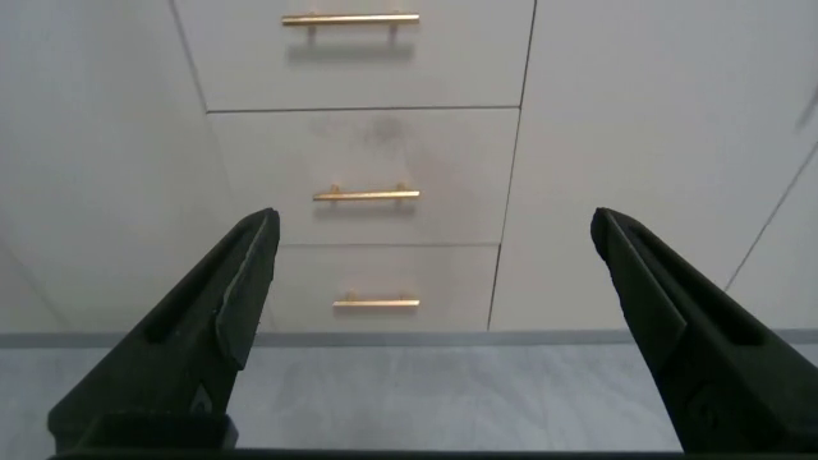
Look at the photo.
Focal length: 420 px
Before I go further, how long is the drawers (centimetres)? Reply in plain English.

Measured end to end, the drawers is approximately 41.2 centimeters.

How far away from the viewer does the drawers sit (centimetres)? Reply in plain English.

Along the camera's viewing axis, the drawers is 60.2 centimeters out.

